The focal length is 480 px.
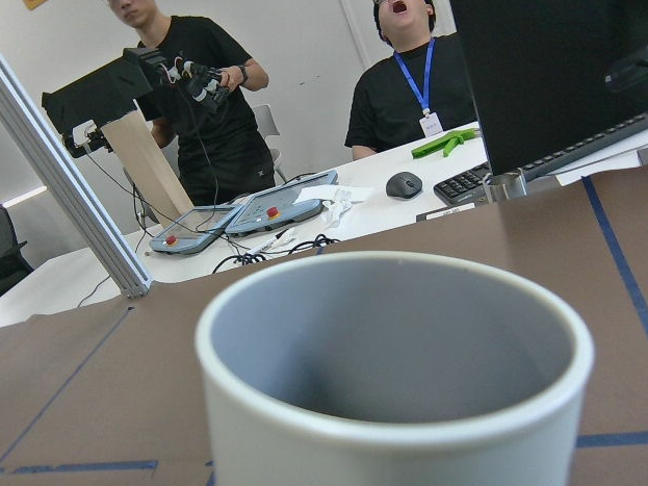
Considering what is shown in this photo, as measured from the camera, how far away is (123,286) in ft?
3.087

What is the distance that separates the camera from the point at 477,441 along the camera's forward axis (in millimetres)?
70

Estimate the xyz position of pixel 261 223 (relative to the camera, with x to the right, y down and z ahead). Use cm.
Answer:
(-16.3, -5.2, 125.4)

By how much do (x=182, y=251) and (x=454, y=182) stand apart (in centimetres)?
76.8

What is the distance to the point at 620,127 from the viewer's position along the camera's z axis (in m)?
0.704

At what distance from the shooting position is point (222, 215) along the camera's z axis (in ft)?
4.684

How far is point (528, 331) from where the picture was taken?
0.097m

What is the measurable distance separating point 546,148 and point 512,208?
0.106m

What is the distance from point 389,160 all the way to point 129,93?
0.807 meters

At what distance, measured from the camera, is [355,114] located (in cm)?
168.6

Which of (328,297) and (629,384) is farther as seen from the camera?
(629,384)

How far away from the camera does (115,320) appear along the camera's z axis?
91.8 cm

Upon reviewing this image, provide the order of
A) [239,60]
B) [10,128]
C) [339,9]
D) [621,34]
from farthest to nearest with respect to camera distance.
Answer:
1. [339,9]
2. [239,60]
3. [10,128]
4. [621,34]

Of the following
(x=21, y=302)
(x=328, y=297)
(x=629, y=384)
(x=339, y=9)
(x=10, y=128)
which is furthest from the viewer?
(x=339, y=9)

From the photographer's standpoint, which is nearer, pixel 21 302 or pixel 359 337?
pixel 359 337

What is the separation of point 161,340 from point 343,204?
0.556m

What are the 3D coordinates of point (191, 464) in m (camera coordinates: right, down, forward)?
(-0.137, 0.230, 0.500)

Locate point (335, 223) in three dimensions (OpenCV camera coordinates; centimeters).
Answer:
(2.7, -4.6, 112.4)

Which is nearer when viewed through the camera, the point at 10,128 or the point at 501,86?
the point at 501,86

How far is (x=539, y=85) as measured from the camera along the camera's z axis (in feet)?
2.116

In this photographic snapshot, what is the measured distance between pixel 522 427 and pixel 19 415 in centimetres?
88.5

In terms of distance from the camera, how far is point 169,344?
0.745m

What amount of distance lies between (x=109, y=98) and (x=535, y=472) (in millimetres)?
1620
